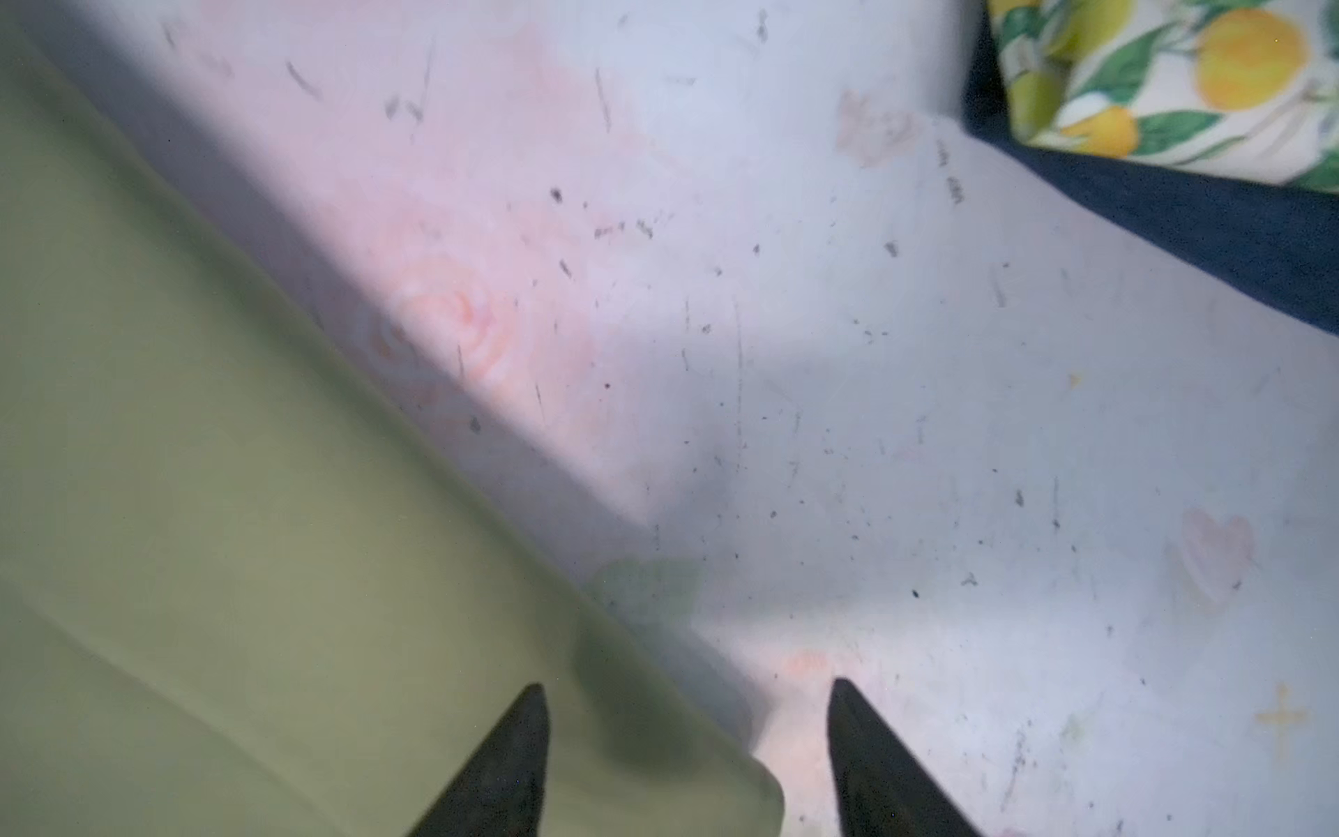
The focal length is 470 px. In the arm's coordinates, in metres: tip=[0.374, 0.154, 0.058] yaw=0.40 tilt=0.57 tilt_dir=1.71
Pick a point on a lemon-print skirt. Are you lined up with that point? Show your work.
Lemon-print skirt: pixel (1197, 85)
Going straight down, the gripper lands at: (651, 627)
Offset right in the image ≈ 0.126 m
Offset up in the image ≈ 0.130 m
Image right, in the arm's axes = (cos(yaw), sin(yaw)) = (cos(0.40), sin(0.40)) = (0.921, 0.389)
Image up, in the arm's axes = (-sin(yaw), cos(yaw)) = (-0.389, 0.921)
Move = offset right × image right + offset up × image up = 0.126 × (0.921, 0.389) + 0.130 × (-0.389, 0.921) = (0.065, 0.169) m
Target = tip + move = (0.374, 0.154) + (0.065, 0.169) = (0.439, 0.323) m
Length of the move = √(0.065² + 0.169²) = 0.181 m
Lined up (within 0.02 m)? 0.181 ≥ 0.02, so no
